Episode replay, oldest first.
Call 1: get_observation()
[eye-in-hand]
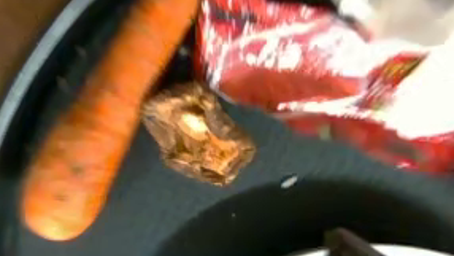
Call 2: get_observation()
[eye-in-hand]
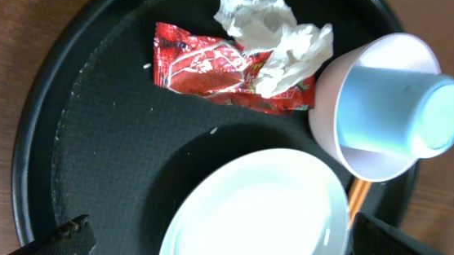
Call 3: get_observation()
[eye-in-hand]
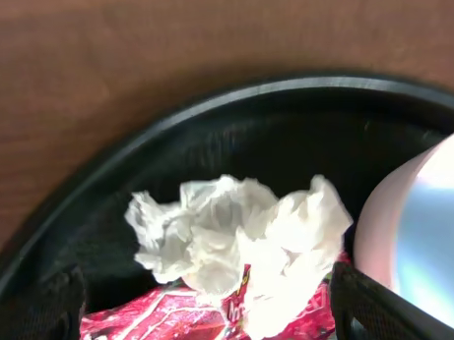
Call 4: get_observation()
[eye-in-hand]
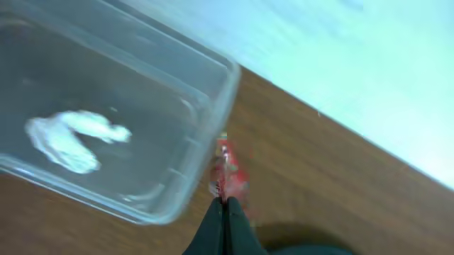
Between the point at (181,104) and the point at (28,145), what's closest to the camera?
the point at (28,145)
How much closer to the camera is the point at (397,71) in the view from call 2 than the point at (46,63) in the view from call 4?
0.088 m
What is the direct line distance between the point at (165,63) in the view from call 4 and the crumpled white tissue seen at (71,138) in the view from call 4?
about 0.170 m
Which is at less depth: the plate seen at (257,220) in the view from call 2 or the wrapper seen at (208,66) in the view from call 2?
the wrapper
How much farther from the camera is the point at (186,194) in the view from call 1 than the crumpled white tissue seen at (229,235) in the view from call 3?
0.077 m
